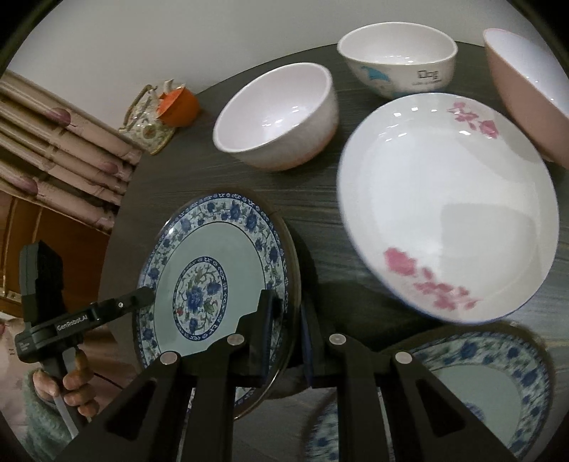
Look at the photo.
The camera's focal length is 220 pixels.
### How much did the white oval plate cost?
The photo can't show its price.

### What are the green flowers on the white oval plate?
The flowers on it are pink, not green.

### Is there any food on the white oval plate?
No, it's empty.

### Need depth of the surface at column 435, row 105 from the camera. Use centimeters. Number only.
11.9

